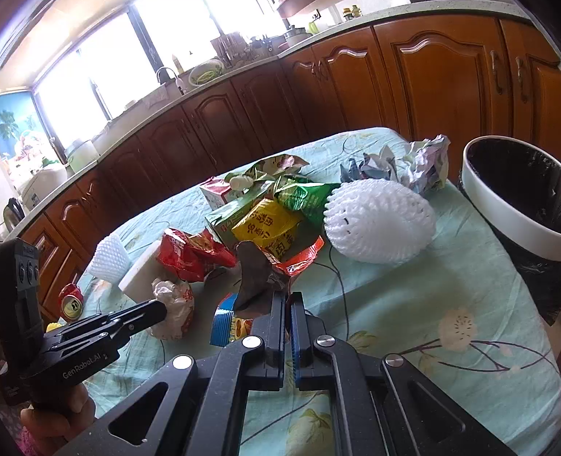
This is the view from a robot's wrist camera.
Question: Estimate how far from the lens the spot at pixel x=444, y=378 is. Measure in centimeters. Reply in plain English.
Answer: Relative to the camera, the spot at pixel x=444, y=378 sits at a depth of 8.2 centimeters.

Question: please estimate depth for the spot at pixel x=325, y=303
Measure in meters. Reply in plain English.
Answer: Looking through the camera, the spot at pixel x=325, y=303 is about 0.155 meters away.

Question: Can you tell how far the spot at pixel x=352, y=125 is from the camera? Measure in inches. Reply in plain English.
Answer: The camera is separated from the spot at pixel x=352, y=125 by 38.0 inches.

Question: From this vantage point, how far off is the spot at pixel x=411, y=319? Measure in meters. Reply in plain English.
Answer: The spot at pixel x=411, y=319 is at a depth of 0.120 meters.

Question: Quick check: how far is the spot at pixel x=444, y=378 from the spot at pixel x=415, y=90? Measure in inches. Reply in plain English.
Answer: The vector from the spot at pixel x=444, y=378 to the spot at pixel x=415, y=90 has a length of 29.5 inches.

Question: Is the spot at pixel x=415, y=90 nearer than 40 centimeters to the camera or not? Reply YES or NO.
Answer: NO.

